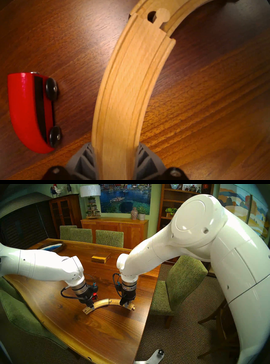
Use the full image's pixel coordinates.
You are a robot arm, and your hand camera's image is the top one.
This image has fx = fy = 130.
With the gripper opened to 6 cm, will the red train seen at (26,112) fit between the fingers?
Yes
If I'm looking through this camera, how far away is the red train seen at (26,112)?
Somewhere near 0.088 m.
